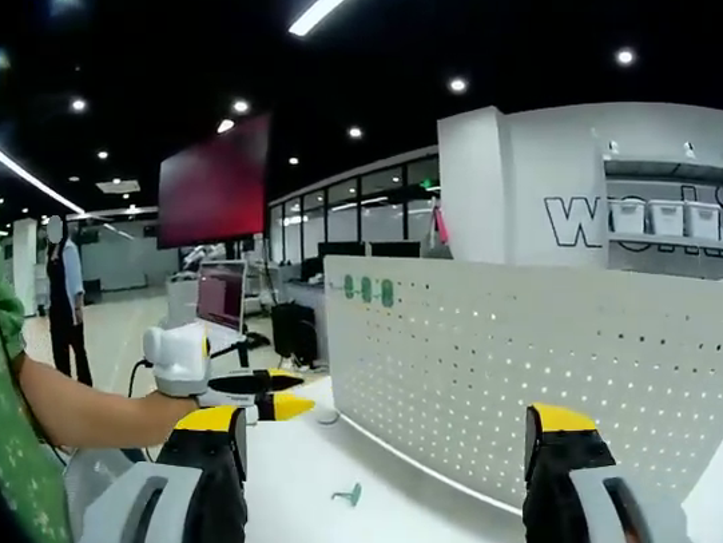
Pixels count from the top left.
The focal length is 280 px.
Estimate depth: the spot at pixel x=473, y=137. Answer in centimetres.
244.7 cm
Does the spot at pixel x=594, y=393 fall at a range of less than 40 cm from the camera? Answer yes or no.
yes
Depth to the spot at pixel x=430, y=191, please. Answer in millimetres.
3768 mm
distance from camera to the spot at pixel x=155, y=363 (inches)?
8.9 in
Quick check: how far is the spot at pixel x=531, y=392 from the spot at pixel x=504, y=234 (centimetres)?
241.5 cm
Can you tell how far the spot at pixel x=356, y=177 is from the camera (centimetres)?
483.9 cm
